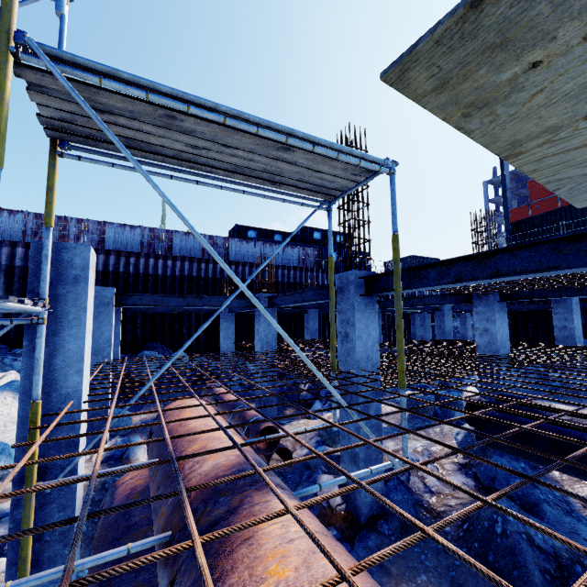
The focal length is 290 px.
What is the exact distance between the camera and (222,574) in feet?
5.75

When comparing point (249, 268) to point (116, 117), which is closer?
point (116, 117)

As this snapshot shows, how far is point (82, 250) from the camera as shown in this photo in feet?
12.5

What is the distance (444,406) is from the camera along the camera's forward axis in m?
3.21

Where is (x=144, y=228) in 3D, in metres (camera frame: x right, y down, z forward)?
(-10.06, -4.36, 19.81)

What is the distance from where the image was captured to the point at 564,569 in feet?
13.5

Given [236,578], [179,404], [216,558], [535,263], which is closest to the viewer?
[236,578]

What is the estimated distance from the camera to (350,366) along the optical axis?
5.90 metres

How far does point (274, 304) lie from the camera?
390 inches

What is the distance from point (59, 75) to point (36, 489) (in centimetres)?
293

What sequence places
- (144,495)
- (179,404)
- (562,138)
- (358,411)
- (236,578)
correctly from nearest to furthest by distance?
1. (562,138)
2. (236,578)
3. (358,411)
4. (144,495)
5. (179,404)

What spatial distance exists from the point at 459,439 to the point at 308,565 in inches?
278

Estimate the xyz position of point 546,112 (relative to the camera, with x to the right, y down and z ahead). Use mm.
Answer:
(1099, -788, 1276)

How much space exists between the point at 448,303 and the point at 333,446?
5846 mm

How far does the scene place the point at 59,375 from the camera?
3586 mm

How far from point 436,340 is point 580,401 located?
512 cm

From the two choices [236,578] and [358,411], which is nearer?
[236,578]

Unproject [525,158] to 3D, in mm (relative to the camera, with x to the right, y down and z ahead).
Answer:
(1292, -755, 1638)

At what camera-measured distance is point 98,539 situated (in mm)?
3828

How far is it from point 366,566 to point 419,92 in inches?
74.7

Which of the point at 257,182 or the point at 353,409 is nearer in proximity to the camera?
the point at 353,409

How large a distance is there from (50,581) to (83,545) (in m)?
1.51

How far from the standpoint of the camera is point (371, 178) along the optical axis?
4.41 meters
